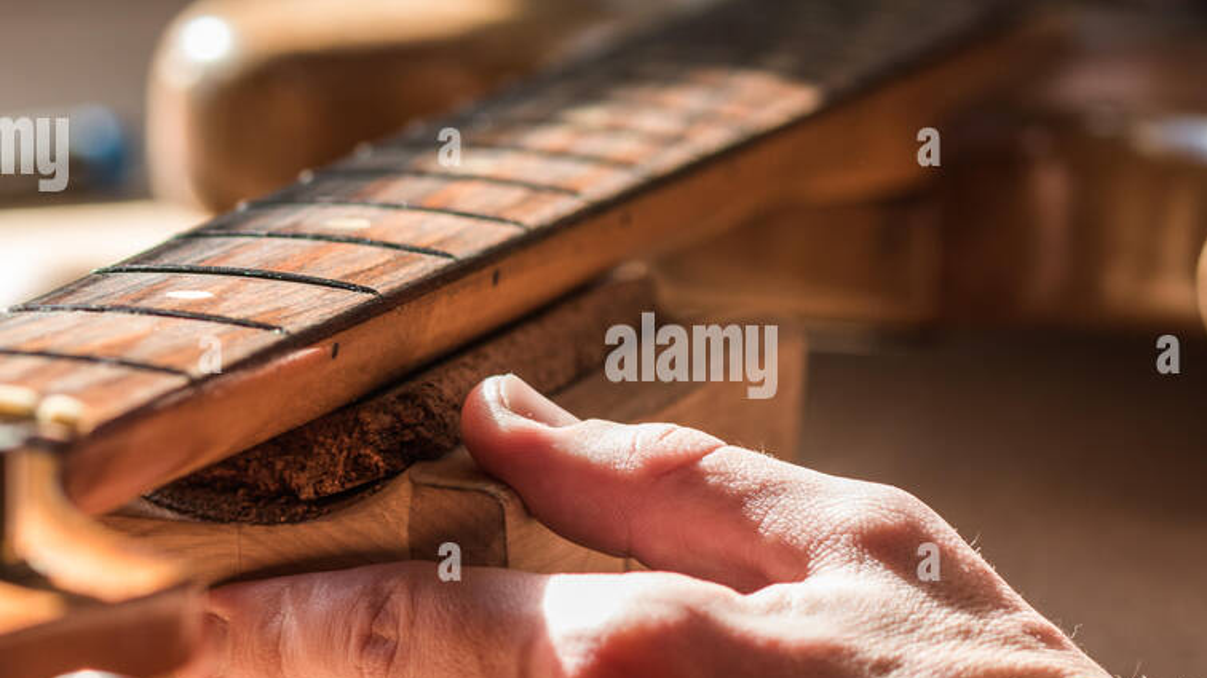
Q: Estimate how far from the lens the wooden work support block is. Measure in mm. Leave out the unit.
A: 554
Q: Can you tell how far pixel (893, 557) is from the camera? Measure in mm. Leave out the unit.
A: 547
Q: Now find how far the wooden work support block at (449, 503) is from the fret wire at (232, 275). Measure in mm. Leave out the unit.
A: 55
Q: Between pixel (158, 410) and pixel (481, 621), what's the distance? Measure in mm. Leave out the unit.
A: 62
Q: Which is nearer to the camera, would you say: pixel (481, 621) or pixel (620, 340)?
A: pixel (481, 621)
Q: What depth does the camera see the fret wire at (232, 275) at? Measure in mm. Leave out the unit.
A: 571
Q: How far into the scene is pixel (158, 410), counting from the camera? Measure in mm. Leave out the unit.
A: 505
